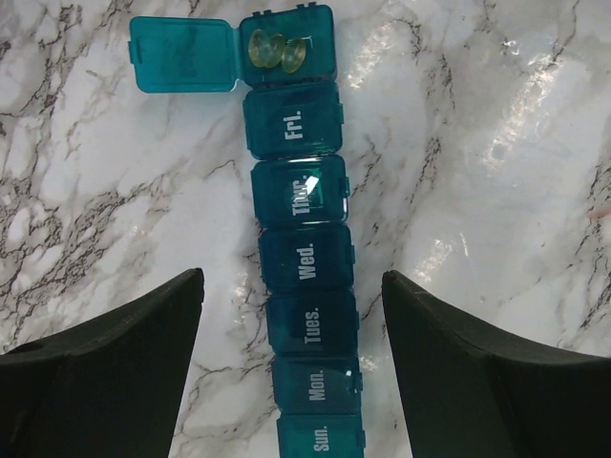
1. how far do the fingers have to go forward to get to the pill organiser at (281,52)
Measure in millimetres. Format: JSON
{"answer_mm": 70}
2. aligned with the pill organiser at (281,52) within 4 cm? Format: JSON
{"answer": false}
